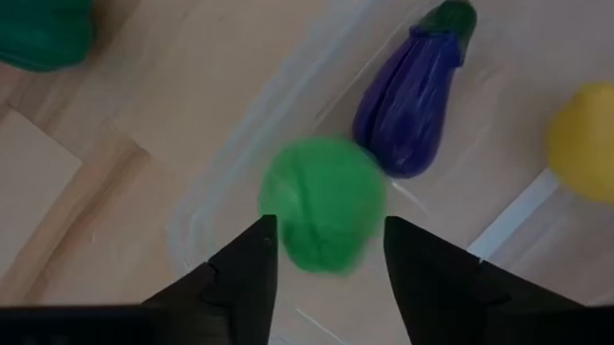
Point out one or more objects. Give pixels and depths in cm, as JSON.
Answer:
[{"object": "purple eggplant", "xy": [409, 96], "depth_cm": 13.6}, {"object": "yellow lemon", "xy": [606, 141], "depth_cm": 13.6}, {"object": "green ball-shaped toy", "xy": [324, 202], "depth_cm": 11.7}]

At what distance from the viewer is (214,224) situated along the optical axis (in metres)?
0.186

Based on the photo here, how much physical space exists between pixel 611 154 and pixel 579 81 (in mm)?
50

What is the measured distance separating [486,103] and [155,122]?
0.514 feet

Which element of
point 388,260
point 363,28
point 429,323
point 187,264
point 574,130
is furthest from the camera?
point 187,264

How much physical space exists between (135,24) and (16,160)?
0.093m

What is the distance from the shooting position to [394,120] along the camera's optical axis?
13.8 centimetres

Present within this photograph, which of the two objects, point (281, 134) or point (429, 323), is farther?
point (281, 134)

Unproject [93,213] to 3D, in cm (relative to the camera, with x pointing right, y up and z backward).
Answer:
(-11.1, -2.1, -18.4)

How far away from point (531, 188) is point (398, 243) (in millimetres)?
124

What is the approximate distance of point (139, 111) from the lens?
0.561 ft

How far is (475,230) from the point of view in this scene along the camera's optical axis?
18.6cm

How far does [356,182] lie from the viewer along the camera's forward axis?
0.402 feet

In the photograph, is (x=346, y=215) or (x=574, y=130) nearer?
(x=346, y=215)

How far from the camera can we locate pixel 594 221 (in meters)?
0.186

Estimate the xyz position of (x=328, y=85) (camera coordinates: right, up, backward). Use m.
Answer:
(0.010, 0.040, -0.169)

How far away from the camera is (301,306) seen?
198 millimetres

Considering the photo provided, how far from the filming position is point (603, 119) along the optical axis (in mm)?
136
